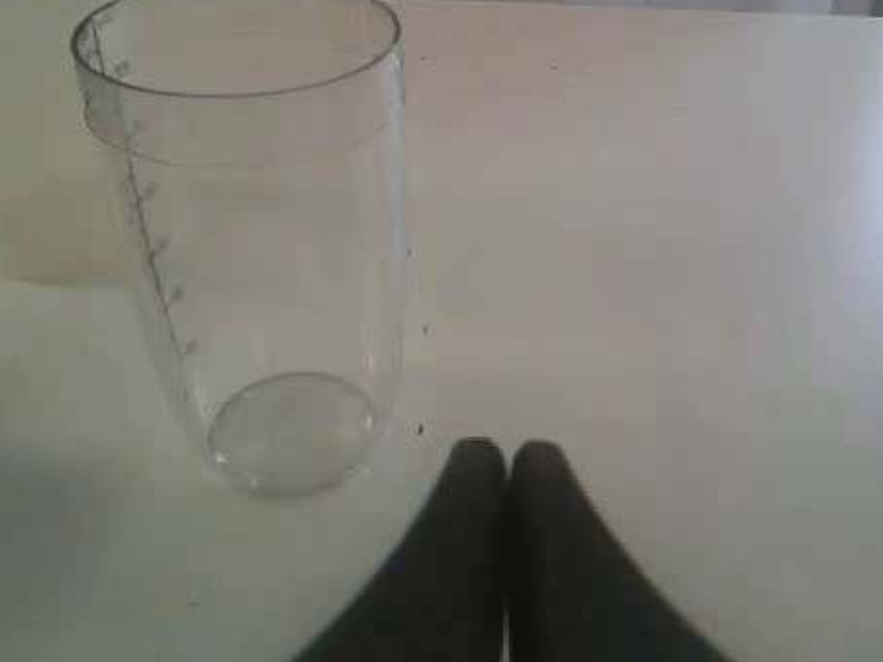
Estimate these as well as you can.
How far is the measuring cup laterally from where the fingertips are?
Left by 6.5 centimeters.
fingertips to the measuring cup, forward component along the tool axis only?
15.1 centimeters.
